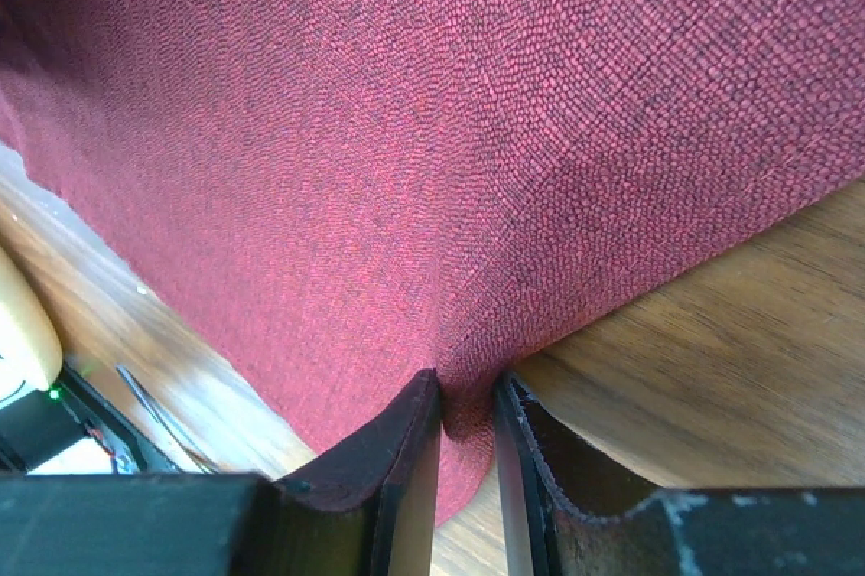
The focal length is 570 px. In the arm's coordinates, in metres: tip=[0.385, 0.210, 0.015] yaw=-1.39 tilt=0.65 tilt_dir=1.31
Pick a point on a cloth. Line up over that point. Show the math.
Cloth: at (379, 168)
Where the gripper would land: (469, 376)
Offset right in the picture ≈ -0.028 m
Offset up in the picture ≈ 0.050 m
Picture right, in the arm's axes = (cos(yaw), sin(yaw)) = (cos(-1.39), sin(-1.39)) = (0.180, -0.984)
Picture up, in the arm's axes = (-sin(yaw), cos(yaw)) = (0.984, 0.180)
Move = offset right × picture right + offset up × picture up = -0.028 × (0.180, -0.984) + 0.050 × (0.984, 0.180) = (0.044, 0.037) m
Target = tip + move = (0.385, 0.210) + (0.044, 0.037) = (0.429, 0.247) m
Distance to move = √(0.044² + 0.037²) = 0.057 m
Lined up before moving (within 0.02 m)? 0.057 ≥ 0.02, so no
